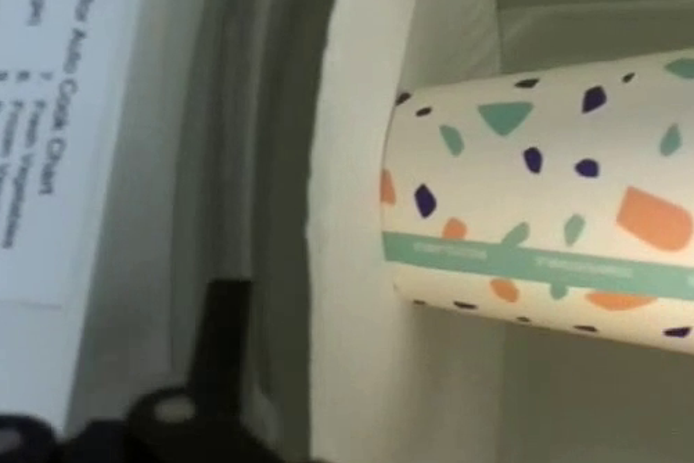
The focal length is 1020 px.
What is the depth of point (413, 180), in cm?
25.3
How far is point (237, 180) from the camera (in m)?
0.188
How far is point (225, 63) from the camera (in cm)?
19.1
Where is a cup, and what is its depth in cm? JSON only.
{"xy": [612, 186], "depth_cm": 23.3}
